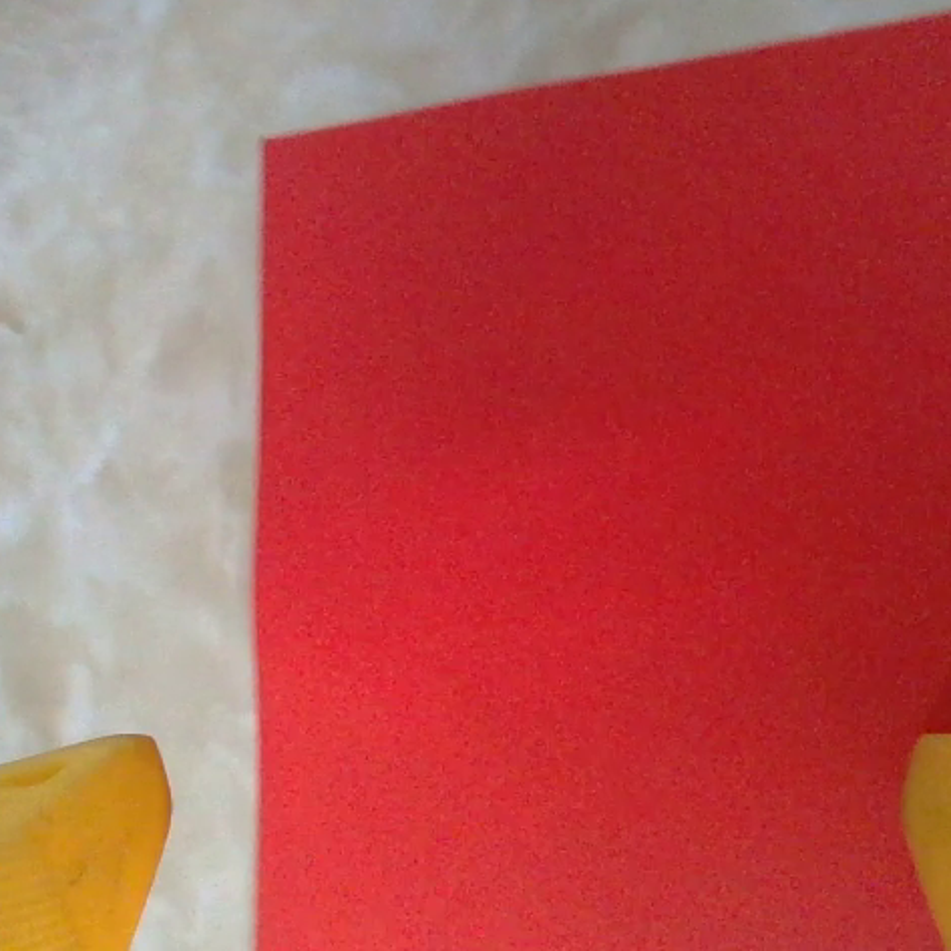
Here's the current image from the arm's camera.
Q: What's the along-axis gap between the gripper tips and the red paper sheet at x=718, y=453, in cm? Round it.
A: Ignoring sideways offset, the red paper sheet at x=718, y=453 is ahead of the fingertips along the tool axis by 3 cm.
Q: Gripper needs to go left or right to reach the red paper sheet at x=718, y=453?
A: To line up with the red paper sheet at x=718, y=453, the gripper must shift right.
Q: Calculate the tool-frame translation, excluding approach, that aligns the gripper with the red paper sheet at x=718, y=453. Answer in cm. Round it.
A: To line the gripper up with the red paper sheet at x=718, y=453 in its own frame, it should move 2 cm right and 3 cm up.
